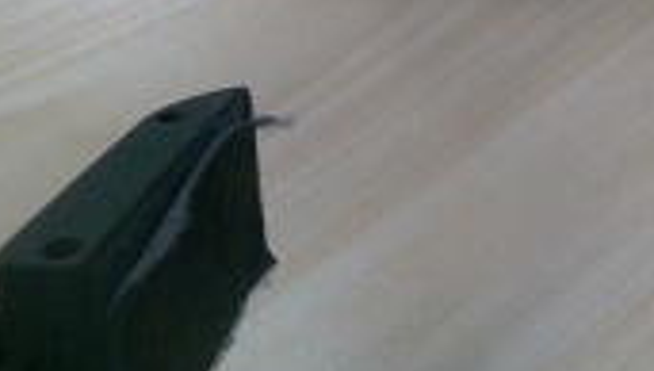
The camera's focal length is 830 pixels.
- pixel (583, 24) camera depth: 8 in
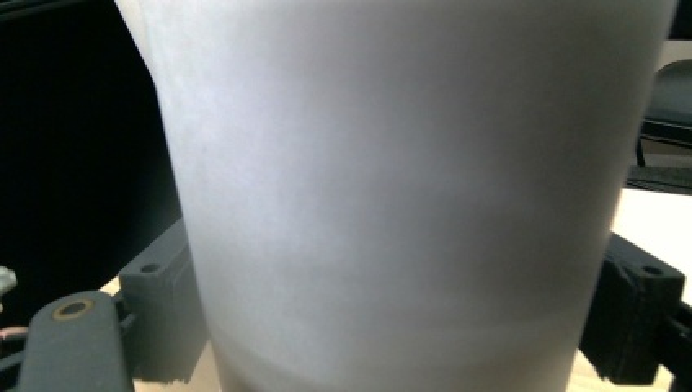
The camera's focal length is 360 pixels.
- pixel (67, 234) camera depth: 45 in
